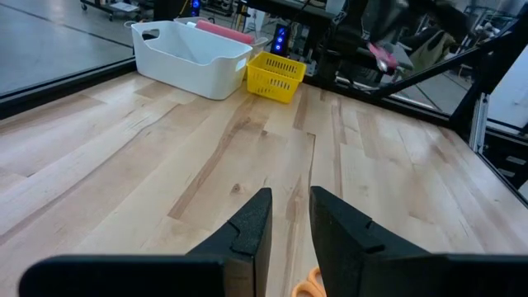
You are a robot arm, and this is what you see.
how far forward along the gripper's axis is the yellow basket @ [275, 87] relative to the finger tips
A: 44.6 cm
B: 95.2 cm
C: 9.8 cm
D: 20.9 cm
A

